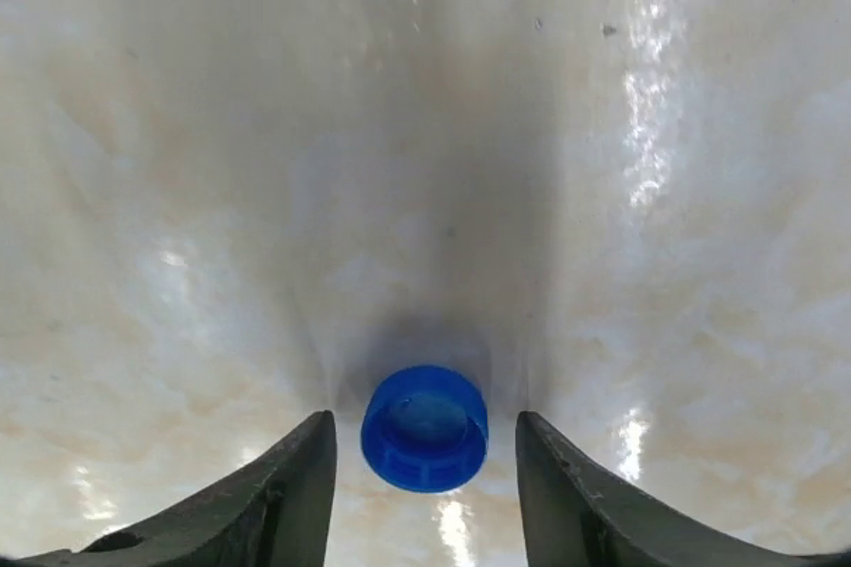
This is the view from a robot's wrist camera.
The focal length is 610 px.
Would you mind estimating how wide the blue cap is? Report lengths in millimetres. No need to be exact.

I'd estimate 30 mm.

How much distance separates the camera from the blue cap? Report lengths in millimetres. No need to be exact.

Estimated at 149 mm.

